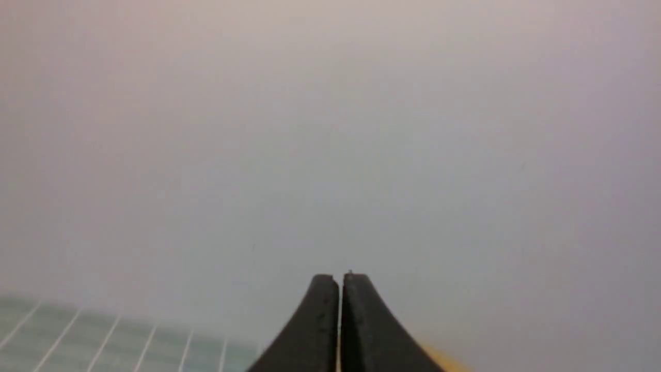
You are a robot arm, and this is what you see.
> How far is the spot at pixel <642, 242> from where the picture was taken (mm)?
668 mm
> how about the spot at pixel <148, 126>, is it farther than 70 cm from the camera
no
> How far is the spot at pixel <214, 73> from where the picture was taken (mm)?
524 mm
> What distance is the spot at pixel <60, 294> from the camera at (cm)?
58.4 cm
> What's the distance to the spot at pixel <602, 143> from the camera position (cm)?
61.1 cm
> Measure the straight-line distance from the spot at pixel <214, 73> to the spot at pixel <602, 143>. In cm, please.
49.7 cm
